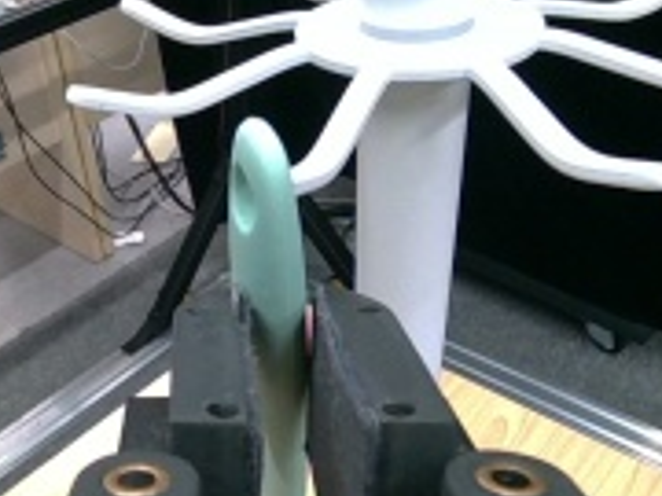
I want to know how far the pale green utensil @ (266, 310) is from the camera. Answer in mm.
104 millimeters
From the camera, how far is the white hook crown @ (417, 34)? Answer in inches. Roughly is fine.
5 inches
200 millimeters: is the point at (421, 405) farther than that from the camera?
No
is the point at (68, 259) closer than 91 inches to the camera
Yes
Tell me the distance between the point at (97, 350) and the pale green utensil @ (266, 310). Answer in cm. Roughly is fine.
157 centimeters
